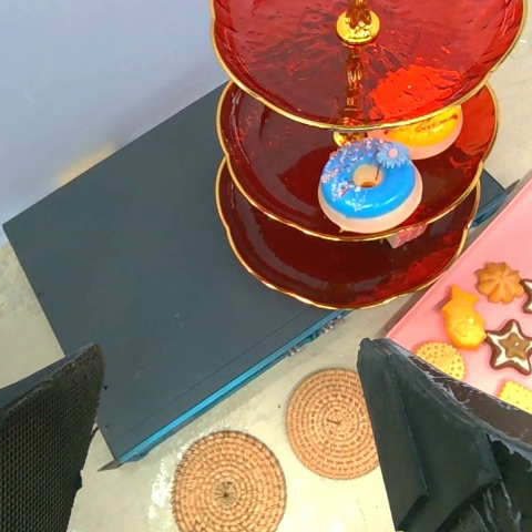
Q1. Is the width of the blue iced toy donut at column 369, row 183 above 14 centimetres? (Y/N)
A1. N

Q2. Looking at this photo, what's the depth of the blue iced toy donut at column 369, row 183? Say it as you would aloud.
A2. Thirty-one centimetres

